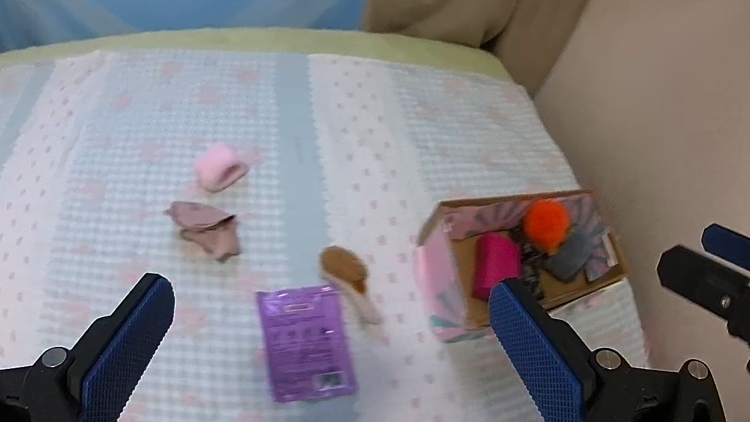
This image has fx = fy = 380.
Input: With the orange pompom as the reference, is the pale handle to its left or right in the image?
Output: Left.
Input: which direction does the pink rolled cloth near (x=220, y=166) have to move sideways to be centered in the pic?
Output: Right.
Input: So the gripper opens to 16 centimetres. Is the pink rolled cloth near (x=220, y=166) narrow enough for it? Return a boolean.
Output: True
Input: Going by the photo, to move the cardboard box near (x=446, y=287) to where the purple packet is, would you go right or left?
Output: Left.
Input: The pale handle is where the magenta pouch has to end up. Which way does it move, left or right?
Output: Left.
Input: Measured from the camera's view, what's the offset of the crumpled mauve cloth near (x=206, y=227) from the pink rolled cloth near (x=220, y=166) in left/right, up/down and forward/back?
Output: 0.3 centimetres left / 8.9 centimetres down / 6.1 centimetres back.
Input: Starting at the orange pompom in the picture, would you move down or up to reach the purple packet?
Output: Down.
